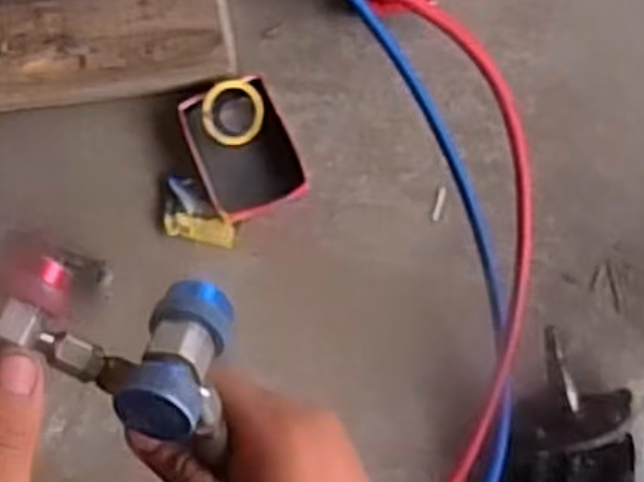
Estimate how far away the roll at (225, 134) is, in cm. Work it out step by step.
Edge pixels: (233, 78), (233, 148)
True size: about 10.9 cm
Apparent size = 148 - 78 = 70 px
Focal length: about 940 px
Depth = focal length * true size / apparent size = 940 * 10.9 / 70 = 146.4 cm
